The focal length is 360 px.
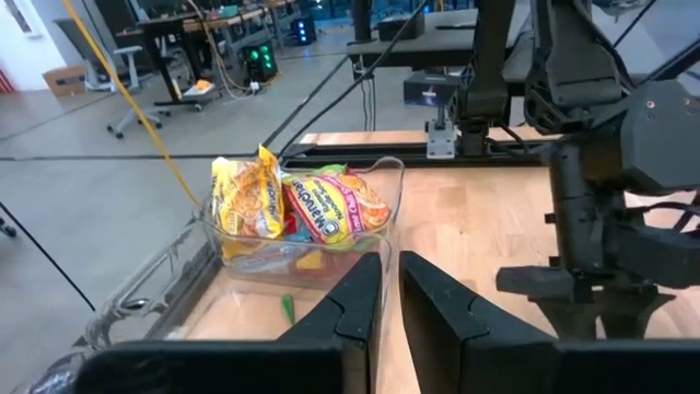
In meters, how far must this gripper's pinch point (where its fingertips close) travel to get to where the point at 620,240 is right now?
0.24

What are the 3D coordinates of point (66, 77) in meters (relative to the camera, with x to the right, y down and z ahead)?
(-4.098, -1.761, 5.004)

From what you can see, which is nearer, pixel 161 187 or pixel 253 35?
pixel 161 187

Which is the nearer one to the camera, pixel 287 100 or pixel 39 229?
pixel 39 229

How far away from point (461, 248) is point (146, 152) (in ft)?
11.14

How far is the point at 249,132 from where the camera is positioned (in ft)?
10.73

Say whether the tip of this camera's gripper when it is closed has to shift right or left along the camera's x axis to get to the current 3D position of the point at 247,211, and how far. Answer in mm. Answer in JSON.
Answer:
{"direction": "left", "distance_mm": 139}

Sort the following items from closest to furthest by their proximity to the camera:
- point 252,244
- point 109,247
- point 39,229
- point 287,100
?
point 252,244 < point 109,247 < point 39,229 < point 287,100

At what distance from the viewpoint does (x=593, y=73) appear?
284 millimetres

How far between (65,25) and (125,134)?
1038mm

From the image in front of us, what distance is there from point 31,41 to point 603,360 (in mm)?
7044

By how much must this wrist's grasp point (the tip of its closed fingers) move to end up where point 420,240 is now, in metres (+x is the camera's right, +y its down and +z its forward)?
(0.086, 0.037, 0.394)

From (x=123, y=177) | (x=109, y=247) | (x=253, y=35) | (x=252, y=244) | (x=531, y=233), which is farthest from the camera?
(x=253, y=35)

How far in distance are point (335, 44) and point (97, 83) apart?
3360 millimetres

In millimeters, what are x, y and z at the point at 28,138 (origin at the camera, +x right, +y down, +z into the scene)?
(-3648, -698, 3945)

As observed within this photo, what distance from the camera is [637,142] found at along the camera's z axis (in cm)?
22.6

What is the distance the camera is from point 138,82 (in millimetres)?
3631

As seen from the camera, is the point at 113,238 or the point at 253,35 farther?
the point at 253,35

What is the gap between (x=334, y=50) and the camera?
17.330ft

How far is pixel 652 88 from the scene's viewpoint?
23.0 centimetres

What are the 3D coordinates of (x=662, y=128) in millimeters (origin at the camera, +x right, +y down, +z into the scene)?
(199, -46, 225)

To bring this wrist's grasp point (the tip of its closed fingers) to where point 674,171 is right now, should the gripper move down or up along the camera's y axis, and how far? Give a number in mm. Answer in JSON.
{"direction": "up", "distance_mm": 37}

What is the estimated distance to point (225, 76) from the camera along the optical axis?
14.050 ft

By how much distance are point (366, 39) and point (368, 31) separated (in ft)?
0.09

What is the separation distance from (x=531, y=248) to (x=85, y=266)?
2.26m

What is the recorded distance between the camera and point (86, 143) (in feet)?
11.63

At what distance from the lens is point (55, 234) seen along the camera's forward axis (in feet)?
7.31
